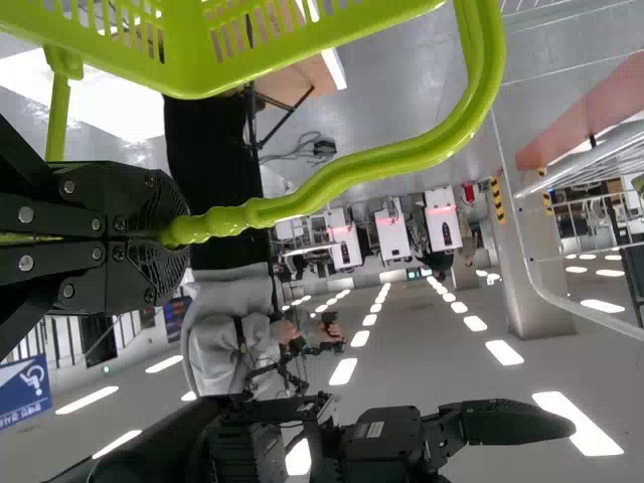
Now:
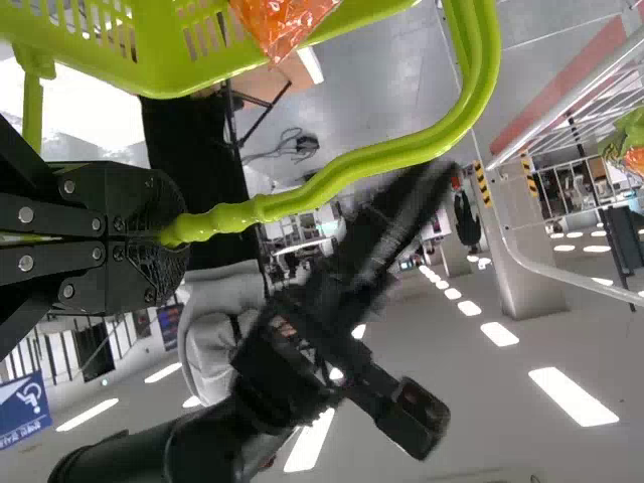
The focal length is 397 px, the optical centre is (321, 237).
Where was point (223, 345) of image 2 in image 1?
[226, 347]
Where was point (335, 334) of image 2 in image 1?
moved
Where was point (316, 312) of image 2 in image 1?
moved
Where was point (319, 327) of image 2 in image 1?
moved
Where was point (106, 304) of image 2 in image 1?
on the gripper
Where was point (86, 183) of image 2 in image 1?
on the gripper
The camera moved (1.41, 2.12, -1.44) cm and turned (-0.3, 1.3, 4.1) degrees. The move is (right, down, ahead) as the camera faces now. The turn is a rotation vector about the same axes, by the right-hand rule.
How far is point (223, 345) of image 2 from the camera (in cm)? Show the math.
In image 1: (226, 347)
Lens distortion: small
Without the rotation = (226, 347) rotated by (0.3, -1.3, -4.1) degrees = (225, 352)
Disparity in y = 352 - 345 = 7 px, too small to triangulate
Estimated depth ≈ 144.1 cm
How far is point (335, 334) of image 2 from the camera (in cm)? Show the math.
In image 1: it moved, so can't triangulate
Estimated depth ≈ 29.4 cm
